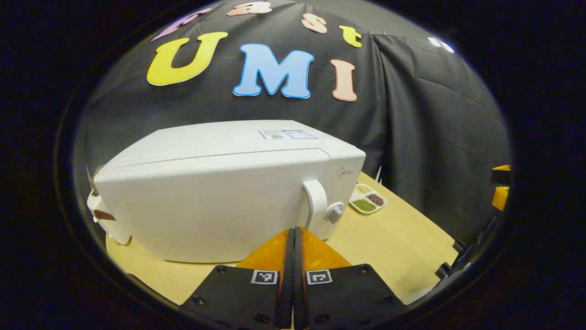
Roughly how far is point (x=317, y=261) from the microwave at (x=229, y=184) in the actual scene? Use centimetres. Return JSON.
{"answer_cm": 11.9}
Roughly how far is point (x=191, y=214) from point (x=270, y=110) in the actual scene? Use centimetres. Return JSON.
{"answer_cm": 56.7}
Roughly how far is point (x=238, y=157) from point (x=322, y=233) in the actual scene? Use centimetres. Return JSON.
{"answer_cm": 25.1}
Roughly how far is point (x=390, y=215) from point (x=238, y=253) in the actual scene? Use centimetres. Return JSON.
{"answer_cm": 48.9}
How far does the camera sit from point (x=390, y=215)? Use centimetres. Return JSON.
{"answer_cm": 41.3}
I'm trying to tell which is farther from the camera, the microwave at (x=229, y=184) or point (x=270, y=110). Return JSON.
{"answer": "point (x=270, y=110)"}
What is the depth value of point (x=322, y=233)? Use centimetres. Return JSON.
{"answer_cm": 28.6}
